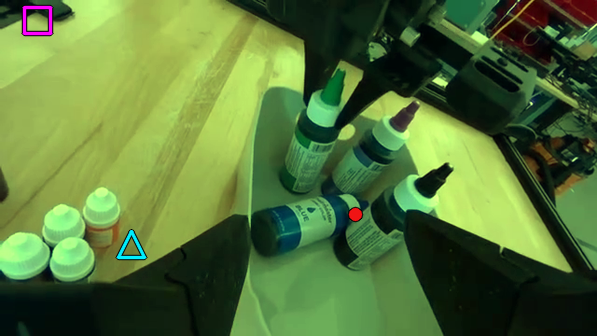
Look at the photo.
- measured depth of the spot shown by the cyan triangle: 19.4 cm
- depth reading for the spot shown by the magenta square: 28.2 cm
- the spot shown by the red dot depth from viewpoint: 25.7 cm
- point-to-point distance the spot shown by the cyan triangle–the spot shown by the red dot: 17.0 cm
